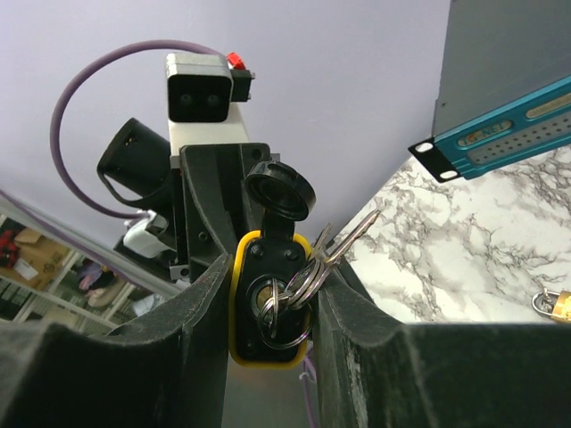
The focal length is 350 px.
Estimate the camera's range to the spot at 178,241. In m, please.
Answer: 0.253 m
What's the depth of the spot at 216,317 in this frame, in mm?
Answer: 102 mm
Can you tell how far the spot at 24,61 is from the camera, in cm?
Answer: 59.3 cm
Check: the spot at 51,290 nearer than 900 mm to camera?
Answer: no
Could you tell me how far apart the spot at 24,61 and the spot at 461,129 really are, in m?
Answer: 0.707 m
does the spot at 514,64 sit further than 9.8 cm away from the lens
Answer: yes
